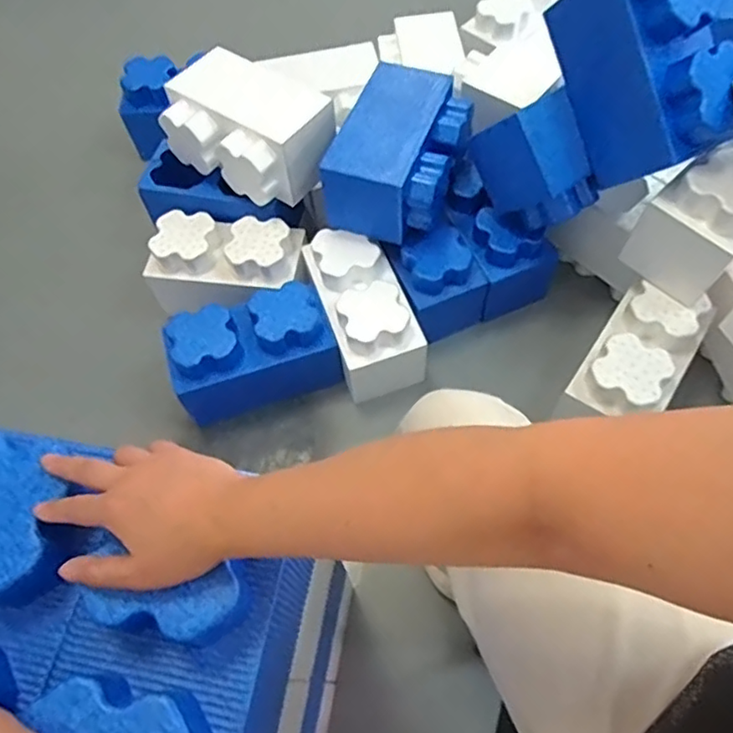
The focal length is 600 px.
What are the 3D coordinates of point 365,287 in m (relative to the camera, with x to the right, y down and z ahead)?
(-0.002, -0.145, 1.098)

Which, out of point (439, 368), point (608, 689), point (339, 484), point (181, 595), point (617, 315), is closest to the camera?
point (339, 484)

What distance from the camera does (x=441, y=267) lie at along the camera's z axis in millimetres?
1114

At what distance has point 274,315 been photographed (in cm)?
106.7

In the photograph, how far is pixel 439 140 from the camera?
1084 mm

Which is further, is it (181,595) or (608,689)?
(608,689)

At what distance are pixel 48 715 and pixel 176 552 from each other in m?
0.13

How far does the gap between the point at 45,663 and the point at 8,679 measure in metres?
0.02

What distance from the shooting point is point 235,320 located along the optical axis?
1082 mm

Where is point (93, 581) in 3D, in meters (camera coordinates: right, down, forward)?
(-0.183, 0.144, 0.403)

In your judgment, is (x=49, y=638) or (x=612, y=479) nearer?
(x=612, y=479)

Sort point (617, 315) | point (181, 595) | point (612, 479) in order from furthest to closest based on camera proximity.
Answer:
point (617, 315) > point (181, 595) > point (612, 479)

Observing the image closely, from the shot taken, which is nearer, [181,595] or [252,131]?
[181,595]

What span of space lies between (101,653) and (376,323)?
712mm

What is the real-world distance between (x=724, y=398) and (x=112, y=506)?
1132 millimetres

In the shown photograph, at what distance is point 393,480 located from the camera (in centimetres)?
31.2

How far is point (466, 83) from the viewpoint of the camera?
1.18 m

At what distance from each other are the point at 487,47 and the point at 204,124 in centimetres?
73.4

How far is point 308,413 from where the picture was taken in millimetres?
1194

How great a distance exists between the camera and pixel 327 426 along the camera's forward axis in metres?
1.20

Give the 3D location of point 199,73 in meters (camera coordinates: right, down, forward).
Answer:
(-0.317, -0.557, 1.138)

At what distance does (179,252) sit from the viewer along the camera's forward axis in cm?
113.5

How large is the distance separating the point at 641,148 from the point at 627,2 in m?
0.20
